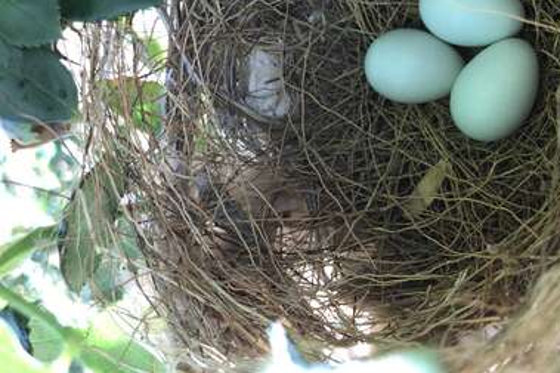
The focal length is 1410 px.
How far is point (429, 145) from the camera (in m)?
0.27
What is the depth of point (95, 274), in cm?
25.4
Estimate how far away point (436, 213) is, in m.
0.26
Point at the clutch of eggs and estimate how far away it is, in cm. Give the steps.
Location: (442, 67)
Edges: (420, 12), (528, 113)
Span in pixels = sqrt((528 - 420)^2 + (113 - 12)^2) = 148 px
True span ≈ 2.7 cm
Distance = focal length * true span / span in pixels = 1410 * 2.7 / 148 = 25.7 cm
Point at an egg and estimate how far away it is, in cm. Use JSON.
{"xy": [469, 6], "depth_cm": 25.2}
